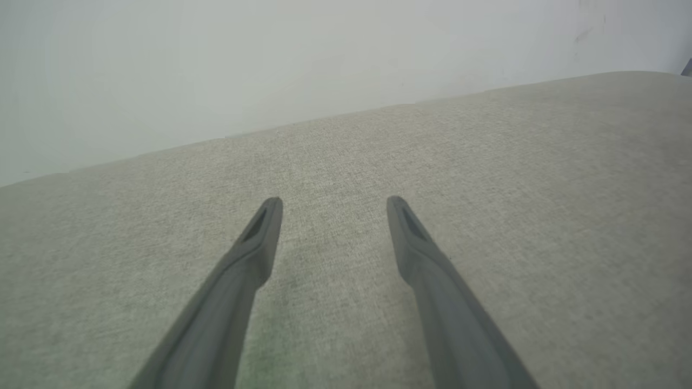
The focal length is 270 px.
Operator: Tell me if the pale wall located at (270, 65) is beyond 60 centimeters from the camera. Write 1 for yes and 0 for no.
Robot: 0
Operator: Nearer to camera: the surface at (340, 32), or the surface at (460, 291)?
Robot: the surface at (460, 291)
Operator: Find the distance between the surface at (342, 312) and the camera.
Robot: 10.8 centimeters
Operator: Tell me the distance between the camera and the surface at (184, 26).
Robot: 37.4 centimeters
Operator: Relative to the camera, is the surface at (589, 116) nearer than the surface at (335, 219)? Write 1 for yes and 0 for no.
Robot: 0
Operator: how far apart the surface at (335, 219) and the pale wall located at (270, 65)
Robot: 37.5 centimeters
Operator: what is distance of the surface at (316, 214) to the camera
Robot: 15.6 centimeters
